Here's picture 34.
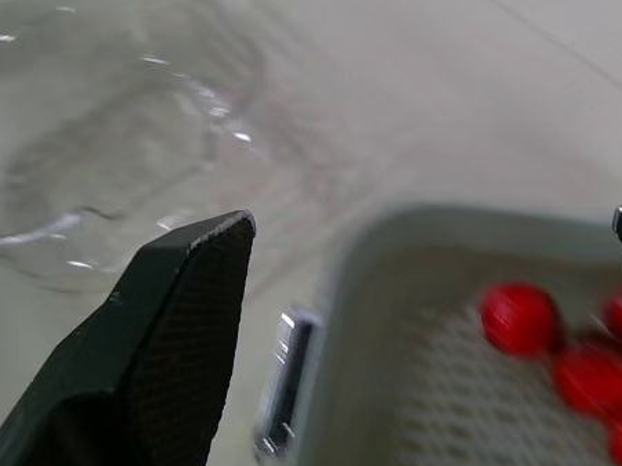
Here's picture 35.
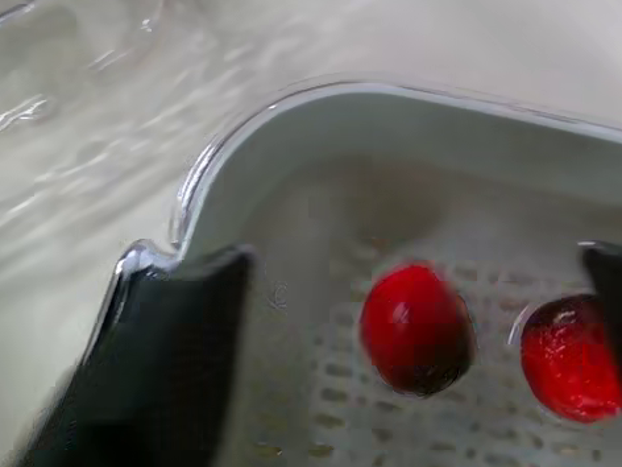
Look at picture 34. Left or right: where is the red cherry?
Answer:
right
